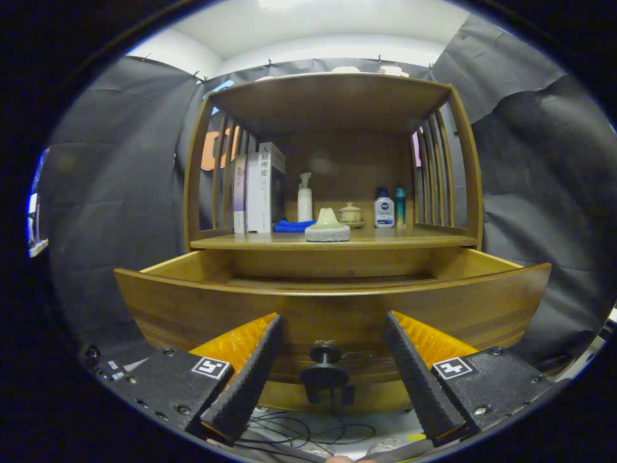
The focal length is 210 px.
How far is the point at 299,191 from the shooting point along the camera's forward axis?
2.087ft

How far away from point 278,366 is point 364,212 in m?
0.584

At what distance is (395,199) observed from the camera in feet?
2.017

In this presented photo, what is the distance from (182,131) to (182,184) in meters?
0.432

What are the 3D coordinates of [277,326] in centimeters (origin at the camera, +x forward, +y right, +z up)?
(13.1, -2.4, -7.6)

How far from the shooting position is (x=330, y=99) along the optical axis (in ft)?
1.320

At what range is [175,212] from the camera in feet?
3.398

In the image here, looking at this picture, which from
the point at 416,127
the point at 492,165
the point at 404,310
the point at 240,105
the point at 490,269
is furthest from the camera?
the point at 492,165

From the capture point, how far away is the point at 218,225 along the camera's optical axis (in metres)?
0.466

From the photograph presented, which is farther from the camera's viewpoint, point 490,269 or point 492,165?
point 492,165

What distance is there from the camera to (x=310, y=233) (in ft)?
1.070

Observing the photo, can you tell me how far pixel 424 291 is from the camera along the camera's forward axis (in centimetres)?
13.2

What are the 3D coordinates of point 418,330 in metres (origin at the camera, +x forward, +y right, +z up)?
(0.102, 0.067, -0.072)

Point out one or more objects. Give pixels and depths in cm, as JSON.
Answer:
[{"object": "drawer", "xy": [332, 302], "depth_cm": 14.1}]

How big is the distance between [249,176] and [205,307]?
444mm

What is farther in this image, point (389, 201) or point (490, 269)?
point (389, 201)

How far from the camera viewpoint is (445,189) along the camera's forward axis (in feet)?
1.323

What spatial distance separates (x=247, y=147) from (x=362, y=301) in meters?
0.603
